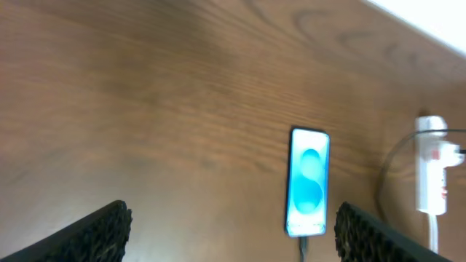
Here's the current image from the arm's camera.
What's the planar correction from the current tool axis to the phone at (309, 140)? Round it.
12 cm right, then 10 cm down
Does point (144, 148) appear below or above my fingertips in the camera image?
above
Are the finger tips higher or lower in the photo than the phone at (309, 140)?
lower
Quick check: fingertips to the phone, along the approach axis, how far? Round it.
about 25 cm
